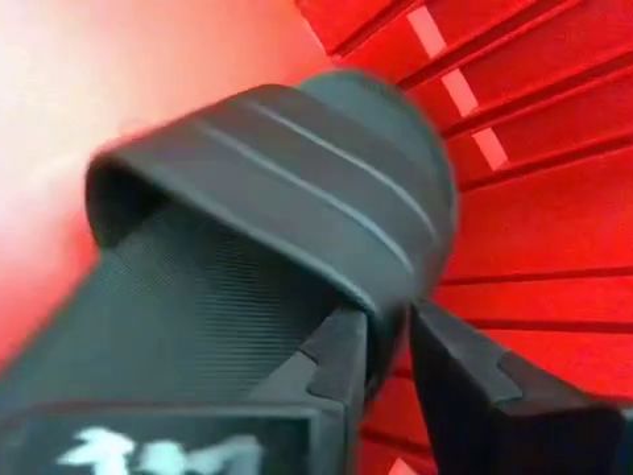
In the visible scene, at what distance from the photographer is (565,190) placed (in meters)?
0.187

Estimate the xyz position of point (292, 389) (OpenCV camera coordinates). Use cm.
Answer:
(-0.3, 2.2, 6.2)

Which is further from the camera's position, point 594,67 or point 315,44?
point 315,44

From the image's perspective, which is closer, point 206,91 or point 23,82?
point 23,82

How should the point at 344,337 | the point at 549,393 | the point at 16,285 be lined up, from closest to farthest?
the point at 549,393 → the point at 344,337 → the point at 16,285

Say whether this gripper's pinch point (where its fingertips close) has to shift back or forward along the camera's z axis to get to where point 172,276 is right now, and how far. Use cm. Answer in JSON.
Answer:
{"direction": "forward", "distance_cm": 2.4}

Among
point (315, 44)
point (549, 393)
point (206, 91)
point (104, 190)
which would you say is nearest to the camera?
point (549, 393)

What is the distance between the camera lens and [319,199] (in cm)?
11.2

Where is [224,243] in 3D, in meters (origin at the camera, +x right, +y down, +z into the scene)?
(-0.029, 0.002, 0.138)

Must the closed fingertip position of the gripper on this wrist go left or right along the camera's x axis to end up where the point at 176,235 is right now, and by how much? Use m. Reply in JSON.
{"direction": "left", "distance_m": 0.061}

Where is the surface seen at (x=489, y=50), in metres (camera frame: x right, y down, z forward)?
(0.075, -0.080, 0.181)

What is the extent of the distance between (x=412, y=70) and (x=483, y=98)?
0.037 meters

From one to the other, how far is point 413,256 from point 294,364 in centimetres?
5.8

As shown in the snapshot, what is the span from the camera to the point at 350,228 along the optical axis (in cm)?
10.9

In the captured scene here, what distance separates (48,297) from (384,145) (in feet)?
0.428

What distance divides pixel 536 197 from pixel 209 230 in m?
0.150

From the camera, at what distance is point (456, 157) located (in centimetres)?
21.9

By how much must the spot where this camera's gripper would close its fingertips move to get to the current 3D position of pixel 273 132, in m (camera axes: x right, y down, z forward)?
(-0.030, -0.050, 0.018)

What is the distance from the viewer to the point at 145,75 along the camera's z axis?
186 mm

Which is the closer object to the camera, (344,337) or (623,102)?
(344,337)

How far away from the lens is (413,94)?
213 mm

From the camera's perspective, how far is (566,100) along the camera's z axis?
175 mm

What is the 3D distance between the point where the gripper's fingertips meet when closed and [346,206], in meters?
0.030

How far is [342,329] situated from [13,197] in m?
0.138

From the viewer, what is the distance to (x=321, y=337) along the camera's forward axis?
0.265ft

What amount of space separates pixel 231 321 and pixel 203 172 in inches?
1.78

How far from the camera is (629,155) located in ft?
0.553
